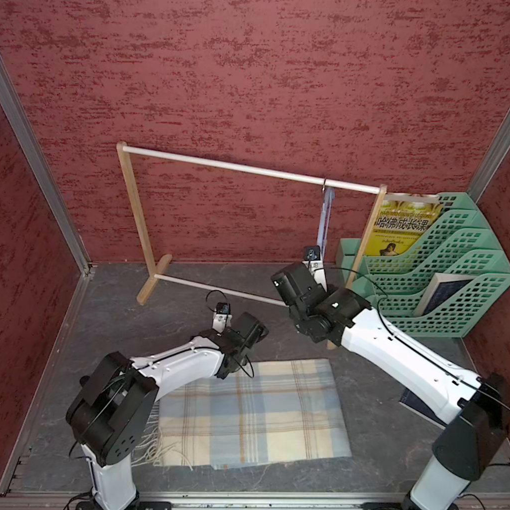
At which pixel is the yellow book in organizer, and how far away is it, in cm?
(390, 236), 111.3 cm
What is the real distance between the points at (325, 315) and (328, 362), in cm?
45.9
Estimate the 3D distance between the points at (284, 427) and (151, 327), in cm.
48.1
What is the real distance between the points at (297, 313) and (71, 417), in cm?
38.3
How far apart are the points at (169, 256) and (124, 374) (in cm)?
76.8
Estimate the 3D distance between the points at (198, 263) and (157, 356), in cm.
74.0
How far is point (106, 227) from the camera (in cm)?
115.6
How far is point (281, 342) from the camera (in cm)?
103.8
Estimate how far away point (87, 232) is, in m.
1.176
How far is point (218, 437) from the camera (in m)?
0.853
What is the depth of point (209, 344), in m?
0.650
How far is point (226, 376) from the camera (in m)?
0.741
